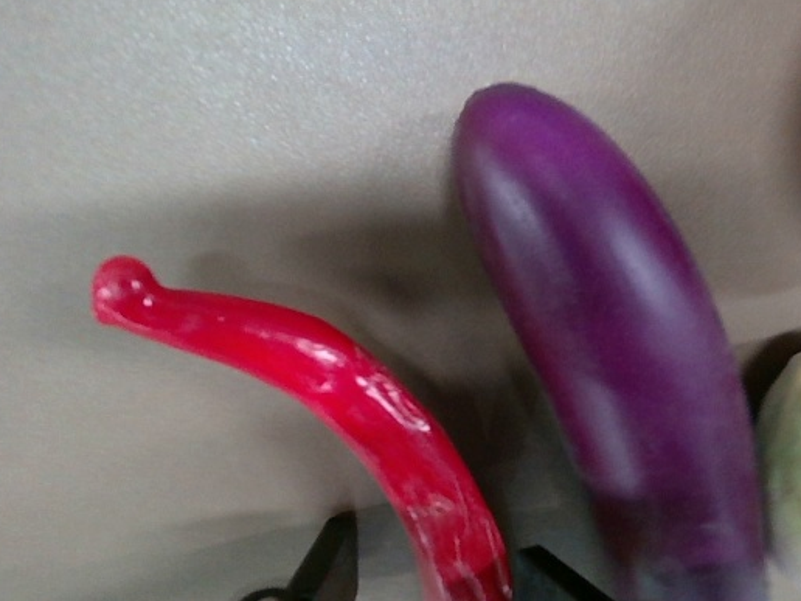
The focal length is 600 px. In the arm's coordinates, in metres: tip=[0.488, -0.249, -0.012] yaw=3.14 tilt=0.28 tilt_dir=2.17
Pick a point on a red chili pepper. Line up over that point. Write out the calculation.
Red chili pepper: pixel (364, 429)
Going straight down, the gripper lands at: (440, 552)
Error right in the picture ~ -0.016 m
Error up in the picture ~ 0.053 m
Picture right, in the arm's axes = (cos(yaw), sin(yaw)) = (cos(3.14), sin(3.14)) = (-1.000, 0.002)
Picture up, in the arm's axes = (-sin(yaw), cos(yaw)) = (-0.002, -1.000)
Move = error right * picture right + error up * picture up = -0.016 * (-1.000, 0.002) + 0.053 * (-0.002, -1.000) = (0.016, -0.053) m
New position = tip + move = (0.488, -0.249) + (0.016, -0.053) = (0.504, -0.302) m
Length of the move = sqrt(0.016**2 + (-0.053)**2) = 0.055 m
Lined up already (within 0.02 m)? 0.055 >= 0.02, so no
